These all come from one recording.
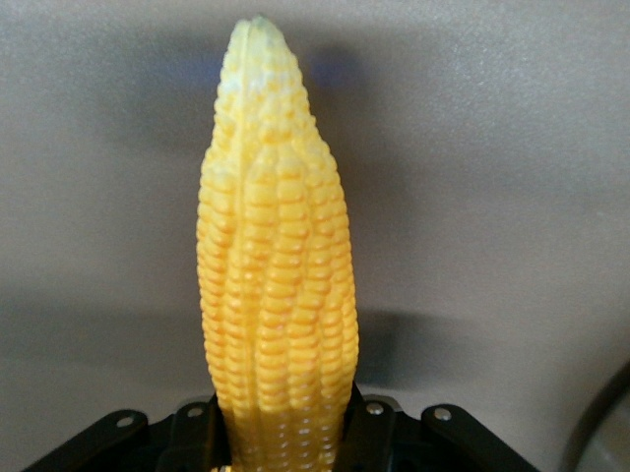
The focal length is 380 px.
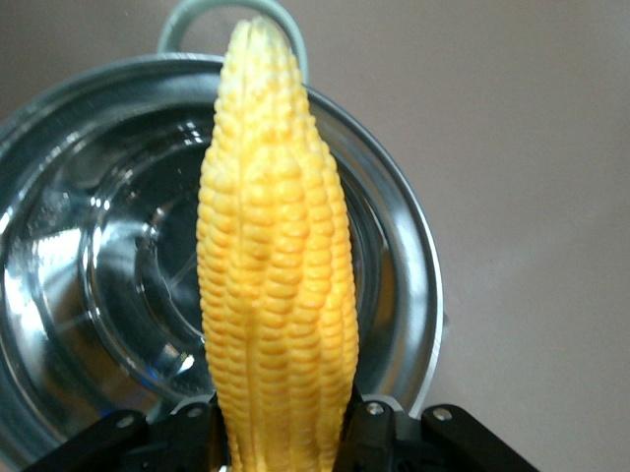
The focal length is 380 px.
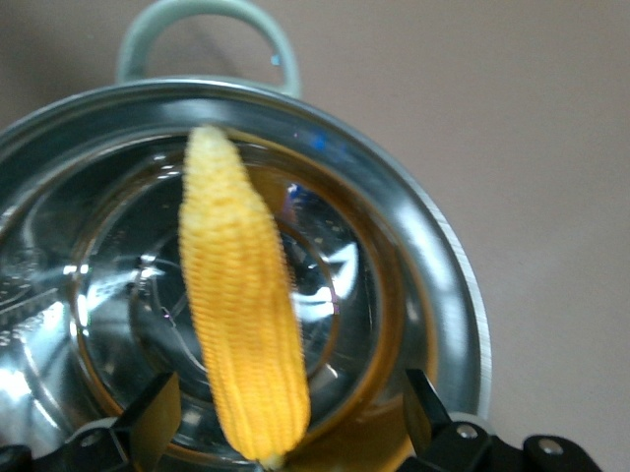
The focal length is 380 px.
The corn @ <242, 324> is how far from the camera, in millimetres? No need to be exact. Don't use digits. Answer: One hundred eighty-eight millimetres
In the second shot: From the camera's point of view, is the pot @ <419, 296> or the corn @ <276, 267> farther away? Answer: The pot
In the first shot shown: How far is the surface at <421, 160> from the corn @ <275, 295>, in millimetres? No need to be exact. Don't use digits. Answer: Sixty millimetres
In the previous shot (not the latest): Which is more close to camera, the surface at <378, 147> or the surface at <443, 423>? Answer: The surface at <443, 423>
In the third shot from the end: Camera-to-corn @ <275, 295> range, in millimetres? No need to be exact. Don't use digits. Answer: Eighty-nine millimetres
